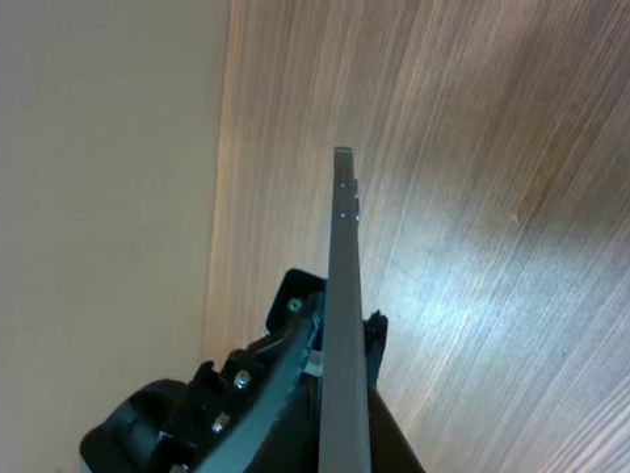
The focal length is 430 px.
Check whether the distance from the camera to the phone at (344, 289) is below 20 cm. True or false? true
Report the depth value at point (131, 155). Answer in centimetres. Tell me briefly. 50 cm.
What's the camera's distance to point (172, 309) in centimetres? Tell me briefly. Looks like 68 cm.
